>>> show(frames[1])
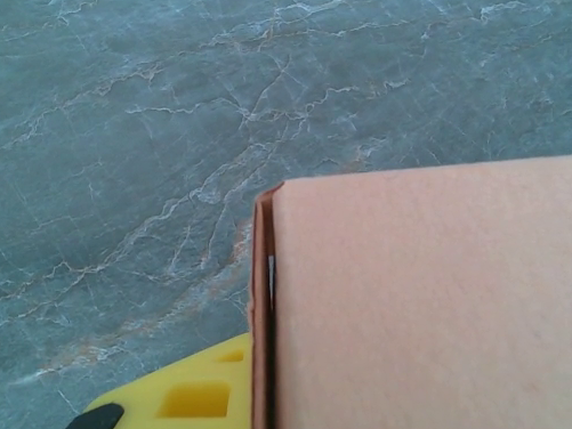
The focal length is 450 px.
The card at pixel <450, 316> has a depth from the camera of 5 cm.
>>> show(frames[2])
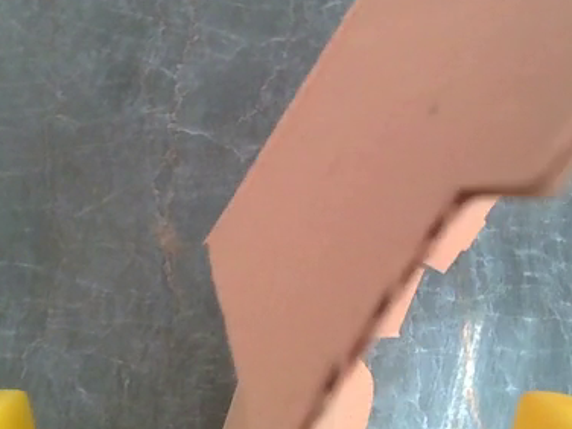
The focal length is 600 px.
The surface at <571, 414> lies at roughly 8 cm from the camera.
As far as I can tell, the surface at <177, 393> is 27 cm from the camera.
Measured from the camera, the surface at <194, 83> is 33 cm away.
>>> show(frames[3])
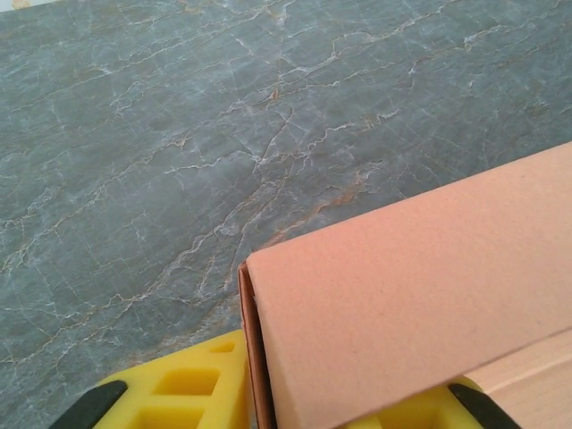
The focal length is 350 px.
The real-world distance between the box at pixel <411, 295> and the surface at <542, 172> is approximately 5 cm.
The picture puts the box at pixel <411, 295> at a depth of 6 cm.
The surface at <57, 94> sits 25 cm from the camera.
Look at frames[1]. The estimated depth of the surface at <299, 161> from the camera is 22 cm.
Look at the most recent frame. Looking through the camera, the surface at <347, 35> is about 26 cm away.
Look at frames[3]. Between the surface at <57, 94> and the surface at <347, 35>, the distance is 21 cm.
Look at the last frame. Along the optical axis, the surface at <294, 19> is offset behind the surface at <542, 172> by 19 cm.
